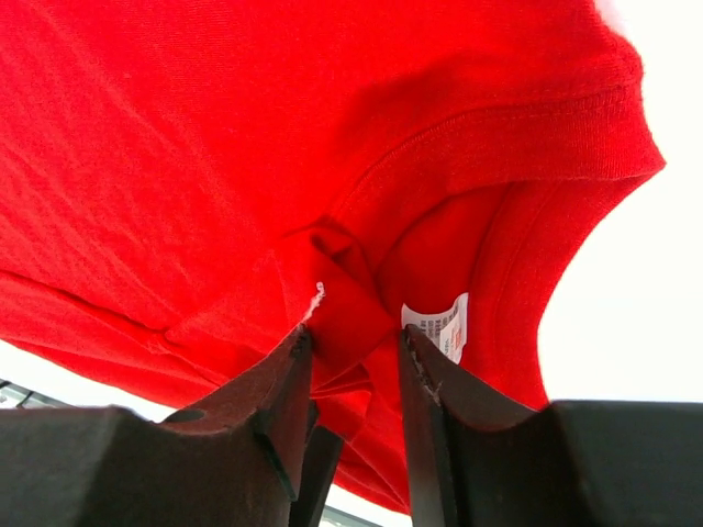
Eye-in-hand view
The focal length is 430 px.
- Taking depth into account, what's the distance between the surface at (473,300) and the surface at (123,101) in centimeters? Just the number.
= 15.3
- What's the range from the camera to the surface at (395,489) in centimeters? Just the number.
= 22.7
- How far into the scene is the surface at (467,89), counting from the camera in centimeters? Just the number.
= 10.8
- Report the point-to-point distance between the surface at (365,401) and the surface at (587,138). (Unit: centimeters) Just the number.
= 14.1
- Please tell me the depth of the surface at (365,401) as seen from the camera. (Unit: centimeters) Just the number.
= 19.5
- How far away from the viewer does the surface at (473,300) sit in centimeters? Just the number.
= 15.1
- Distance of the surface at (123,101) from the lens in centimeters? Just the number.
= 16.6
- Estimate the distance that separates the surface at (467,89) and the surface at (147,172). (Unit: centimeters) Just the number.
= 14.1
